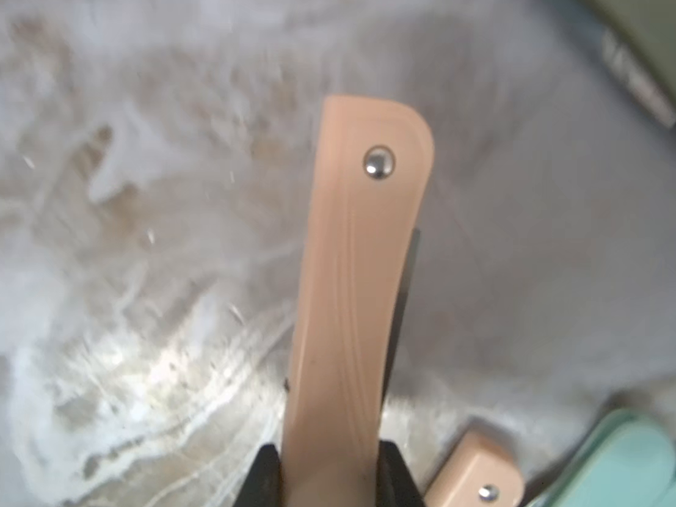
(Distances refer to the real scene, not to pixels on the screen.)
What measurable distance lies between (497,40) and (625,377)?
100mm

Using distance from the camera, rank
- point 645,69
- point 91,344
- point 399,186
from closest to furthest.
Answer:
1. point 399,186
2. point 645,69
3. point 91,344

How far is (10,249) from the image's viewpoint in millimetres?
122

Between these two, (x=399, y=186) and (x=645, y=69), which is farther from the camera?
(x=645, y=69)

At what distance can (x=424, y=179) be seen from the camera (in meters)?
0.076

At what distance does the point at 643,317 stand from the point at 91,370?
16.8 cm

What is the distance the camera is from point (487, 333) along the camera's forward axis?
0.412 feet

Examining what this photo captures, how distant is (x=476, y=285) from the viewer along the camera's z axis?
0.123 metres

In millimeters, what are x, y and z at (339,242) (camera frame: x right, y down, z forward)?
(0, -2, 79)

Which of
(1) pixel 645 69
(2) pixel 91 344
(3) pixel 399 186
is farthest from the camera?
(2) pixel 91 344

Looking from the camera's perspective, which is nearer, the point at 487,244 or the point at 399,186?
the point at 399,186

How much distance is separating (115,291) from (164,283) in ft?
0.051

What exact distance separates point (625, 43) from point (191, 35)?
0.374ft

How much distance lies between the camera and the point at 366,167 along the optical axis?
0.249 feet

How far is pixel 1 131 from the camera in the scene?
11.5cm

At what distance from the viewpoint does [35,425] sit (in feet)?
0.435

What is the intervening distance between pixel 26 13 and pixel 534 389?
17.8 centimetres

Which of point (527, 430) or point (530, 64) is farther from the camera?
point (527, 430)

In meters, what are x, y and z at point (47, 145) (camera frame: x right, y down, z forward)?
(-0.084, -0.029, 0.116)

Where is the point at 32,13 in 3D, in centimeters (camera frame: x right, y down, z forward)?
(-8.5, -6.2, 10.9)

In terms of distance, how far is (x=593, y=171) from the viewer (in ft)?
0.382

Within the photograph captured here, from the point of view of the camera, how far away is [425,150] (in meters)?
0.075

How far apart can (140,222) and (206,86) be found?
4.2 cm
